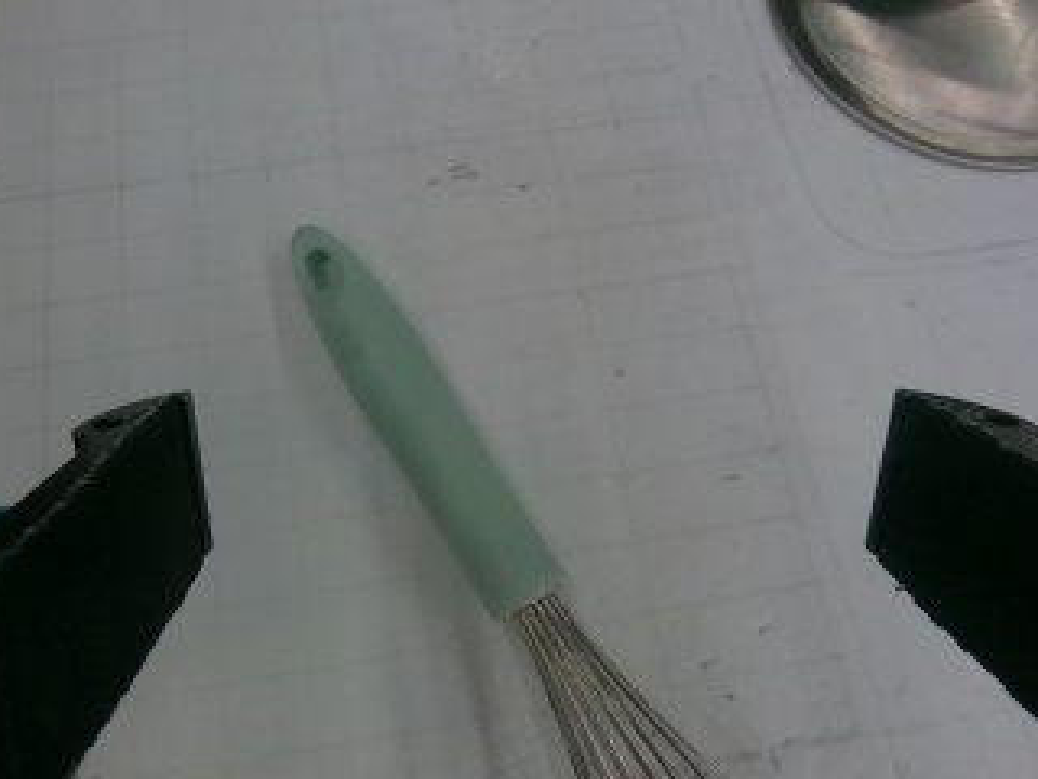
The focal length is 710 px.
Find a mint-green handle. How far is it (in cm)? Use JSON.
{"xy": [381, 358], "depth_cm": 18.9}
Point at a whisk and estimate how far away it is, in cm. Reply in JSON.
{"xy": [624, 741], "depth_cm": 18.5}
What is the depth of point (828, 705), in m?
0.188
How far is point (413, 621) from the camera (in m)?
0.193
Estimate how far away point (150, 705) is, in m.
0.186
